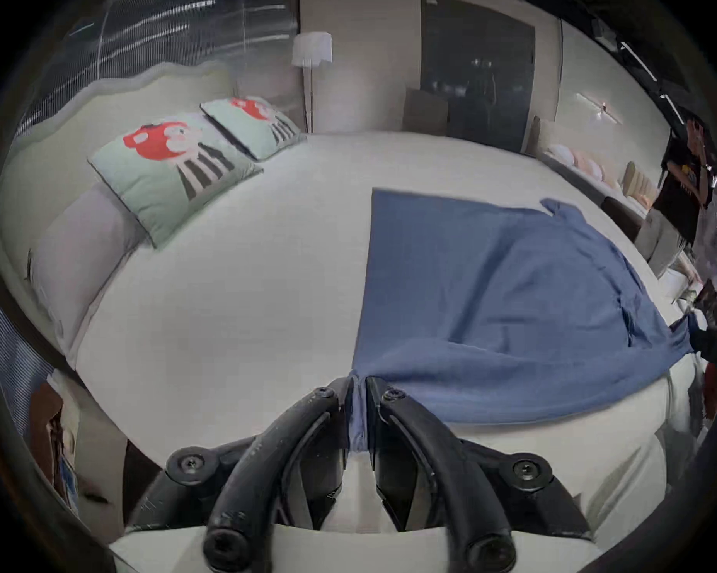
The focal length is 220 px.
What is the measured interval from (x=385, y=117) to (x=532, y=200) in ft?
7.92

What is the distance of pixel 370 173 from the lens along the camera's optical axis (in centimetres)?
50.4

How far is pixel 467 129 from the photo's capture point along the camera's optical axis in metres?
2.04

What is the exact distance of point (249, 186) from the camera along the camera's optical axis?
501 mm

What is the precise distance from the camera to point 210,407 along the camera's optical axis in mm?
155

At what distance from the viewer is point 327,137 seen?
94.7 cm

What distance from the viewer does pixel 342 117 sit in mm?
2115

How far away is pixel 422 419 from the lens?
68mm

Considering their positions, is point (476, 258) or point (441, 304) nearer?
point (441, 304)

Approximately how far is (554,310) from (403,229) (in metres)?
0.24

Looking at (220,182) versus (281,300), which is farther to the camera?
(220,182)

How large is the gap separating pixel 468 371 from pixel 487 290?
111mm

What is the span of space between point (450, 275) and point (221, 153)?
629 mm

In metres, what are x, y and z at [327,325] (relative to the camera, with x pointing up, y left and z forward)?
(-0.039, 0.031, 0.216)

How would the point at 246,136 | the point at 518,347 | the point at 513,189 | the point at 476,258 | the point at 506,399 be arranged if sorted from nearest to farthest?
the point at 506,399 < the point at 518,347 < the point at 476,258 < the point at 513,189 < the point at 246,136

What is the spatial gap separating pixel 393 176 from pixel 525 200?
352mm

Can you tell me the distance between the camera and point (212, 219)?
0.39m

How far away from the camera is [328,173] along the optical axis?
0.52m

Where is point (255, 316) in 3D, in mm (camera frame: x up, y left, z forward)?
(-32, 114, 225)

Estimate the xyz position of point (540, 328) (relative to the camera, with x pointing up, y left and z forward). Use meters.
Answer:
(-0.045, -0.197, 0.182)

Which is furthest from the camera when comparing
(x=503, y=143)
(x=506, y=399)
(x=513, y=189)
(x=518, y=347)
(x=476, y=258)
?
(x=503, y=143)

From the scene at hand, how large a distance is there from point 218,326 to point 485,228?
0.40 m

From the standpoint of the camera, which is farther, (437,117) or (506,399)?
(437,117)
